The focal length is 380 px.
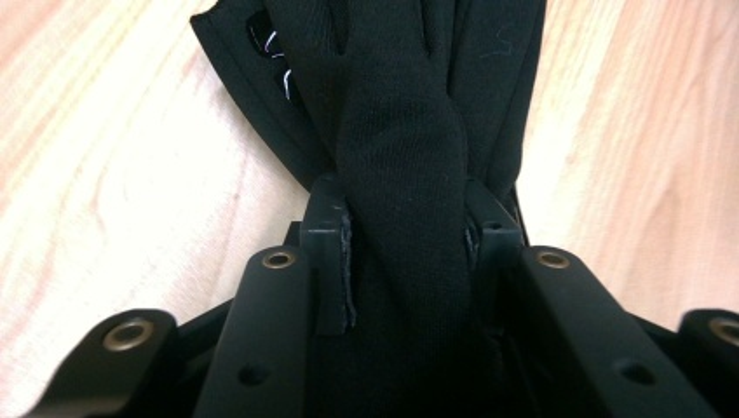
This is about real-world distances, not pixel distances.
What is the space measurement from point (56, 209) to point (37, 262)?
15 millimetres

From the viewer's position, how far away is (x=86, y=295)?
10.0 cm

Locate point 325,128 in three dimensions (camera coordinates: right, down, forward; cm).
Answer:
(-1.2, -2.1, 9.8)

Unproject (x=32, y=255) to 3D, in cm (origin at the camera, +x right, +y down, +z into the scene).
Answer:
(-9.1, 1.2, 10.1)

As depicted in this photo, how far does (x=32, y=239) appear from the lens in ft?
0.34

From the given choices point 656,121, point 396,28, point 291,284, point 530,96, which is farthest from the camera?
point 656,121

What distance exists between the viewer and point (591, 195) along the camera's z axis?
0.420 ft

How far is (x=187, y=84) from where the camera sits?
4.72 inches

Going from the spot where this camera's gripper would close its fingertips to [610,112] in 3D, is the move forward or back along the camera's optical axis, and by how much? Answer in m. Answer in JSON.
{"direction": "forward", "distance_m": 0.027}

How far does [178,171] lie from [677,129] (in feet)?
0.57

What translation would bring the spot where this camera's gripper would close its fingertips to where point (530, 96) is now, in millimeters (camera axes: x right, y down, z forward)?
(39, -36, 2)

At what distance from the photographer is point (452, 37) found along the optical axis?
10.2 centimetres

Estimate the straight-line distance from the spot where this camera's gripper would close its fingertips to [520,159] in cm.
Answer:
4.3

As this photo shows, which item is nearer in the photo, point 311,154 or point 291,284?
point 291,284

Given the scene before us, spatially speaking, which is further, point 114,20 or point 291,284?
point 114,20

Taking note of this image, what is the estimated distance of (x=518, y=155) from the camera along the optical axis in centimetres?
11.9

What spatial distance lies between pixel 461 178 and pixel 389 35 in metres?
0.04

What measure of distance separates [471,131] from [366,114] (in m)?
0.03

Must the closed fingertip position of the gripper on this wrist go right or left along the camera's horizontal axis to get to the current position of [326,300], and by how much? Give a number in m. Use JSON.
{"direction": "left", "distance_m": 0.019}

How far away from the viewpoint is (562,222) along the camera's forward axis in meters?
0.12

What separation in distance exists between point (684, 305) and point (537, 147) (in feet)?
0.23

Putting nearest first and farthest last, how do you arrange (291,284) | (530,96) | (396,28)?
(291,284) → (396,28) → (530,96)

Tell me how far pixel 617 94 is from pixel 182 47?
15.6 cm

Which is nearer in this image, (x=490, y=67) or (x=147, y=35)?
(x=490, y=67)

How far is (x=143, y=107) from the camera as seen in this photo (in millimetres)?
116

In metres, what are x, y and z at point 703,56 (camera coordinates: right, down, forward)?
(0.135, -0.062, 0.152)

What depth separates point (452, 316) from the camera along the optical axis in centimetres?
8.1
